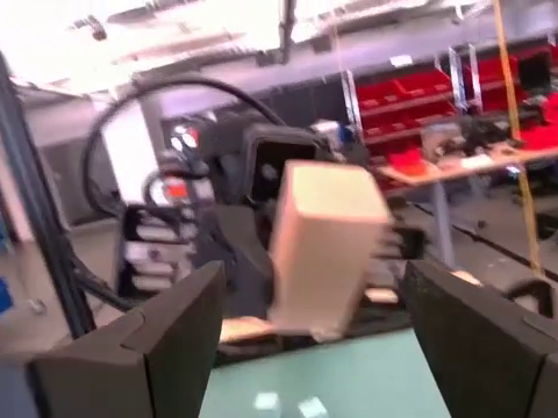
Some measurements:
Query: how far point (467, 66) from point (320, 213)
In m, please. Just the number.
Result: 4.27
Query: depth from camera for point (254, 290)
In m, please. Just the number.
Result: 0.17
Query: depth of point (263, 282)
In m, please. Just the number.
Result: 0.16
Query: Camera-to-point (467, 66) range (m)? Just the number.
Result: 3.72
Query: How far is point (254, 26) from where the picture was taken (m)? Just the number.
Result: 3.98
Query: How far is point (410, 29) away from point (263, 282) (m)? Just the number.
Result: 4.67
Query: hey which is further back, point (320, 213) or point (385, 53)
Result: point (385, 53)
